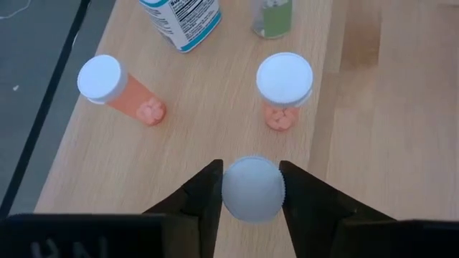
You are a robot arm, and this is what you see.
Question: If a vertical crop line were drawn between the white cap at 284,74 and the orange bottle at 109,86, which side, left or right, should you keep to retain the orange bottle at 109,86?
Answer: left

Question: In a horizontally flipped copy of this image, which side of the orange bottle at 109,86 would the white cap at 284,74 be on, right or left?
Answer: left

